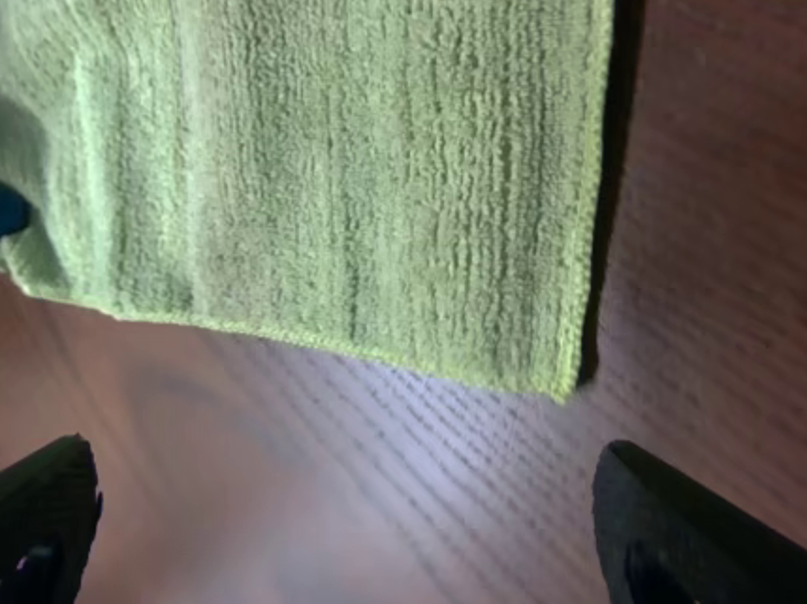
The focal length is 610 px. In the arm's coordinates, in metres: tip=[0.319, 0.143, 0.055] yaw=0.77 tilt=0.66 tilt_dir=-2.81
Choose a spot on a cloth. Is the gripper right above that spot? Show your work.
Cloth: at (279, 106)
Spot straight below the gripper: (497, 371)
Gap right in the picture ≈ -0.071 m
Gap up in the picture ≈ 0.066 m
Picture right, in the arm's axes = (cos(yaw), sin(yaw)) = (cos(0.77), sin(0.77)) = (0.718, 0.696)
Picture up, in the arm's axes = (-sin(yaw), cos(yaw)) = (-0.696, 0.718)
Move = gap right · picture right + gap up · picture up = -0.071 · (0.718, 0.696) + 0.066 · (-0.696, 0.718) = (-0.097, -0.002) m
Target = tip + move = (0.319, 0.143) + (-0.097, -0.002) = (0.222, 0.141) m
Distance to move = √((-0.097)² + (-0.002)²) = 0.097 m
Lined up (within 0.02 m)? 0.097 ≥ 0.02, so no
